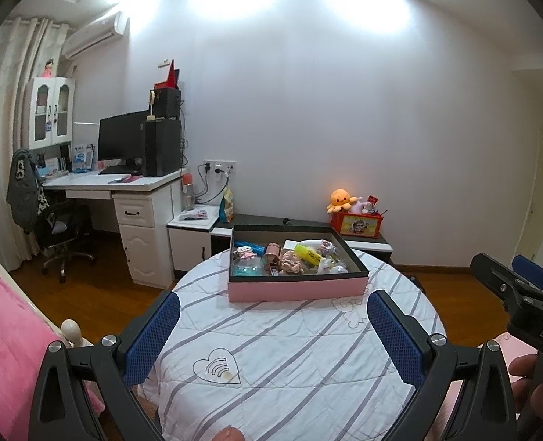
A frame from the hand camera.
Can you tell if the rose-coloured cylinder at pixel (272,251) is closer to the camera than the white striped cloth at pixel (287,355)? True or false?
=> false
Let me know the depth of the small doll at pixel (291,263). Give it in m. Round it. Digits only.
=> 0.47
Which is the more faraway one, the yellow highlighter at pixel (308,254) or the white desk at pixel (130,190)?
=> white desk
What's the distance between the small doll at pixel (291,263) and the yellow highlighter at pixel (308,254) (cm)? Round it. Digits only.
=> 5
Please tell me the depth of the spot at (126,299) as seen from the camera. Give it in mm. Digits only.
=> 1217
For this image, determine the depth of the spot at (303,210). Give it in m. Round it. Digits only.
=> 1.67
